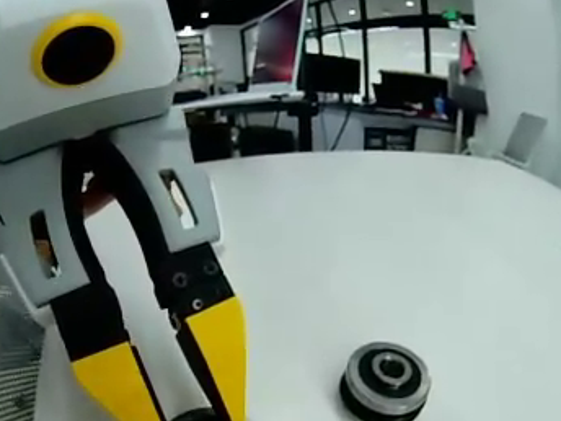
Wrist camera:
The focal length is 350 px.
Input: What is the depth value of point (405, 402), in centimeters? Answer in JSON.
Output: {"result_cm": 12.4}
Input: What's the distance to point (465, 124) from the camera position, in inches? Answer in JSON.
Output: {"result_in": 85.0}
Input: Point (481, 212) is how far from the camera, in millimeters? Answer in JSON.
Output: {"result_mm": 430}
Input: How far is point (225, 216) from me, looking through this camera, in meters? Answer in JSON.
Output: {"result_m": 0.351}
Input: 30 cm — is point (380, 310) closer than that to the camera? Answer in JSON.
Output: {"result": true}
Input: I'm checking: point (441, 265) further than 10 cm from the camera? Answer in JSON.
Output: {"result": true}
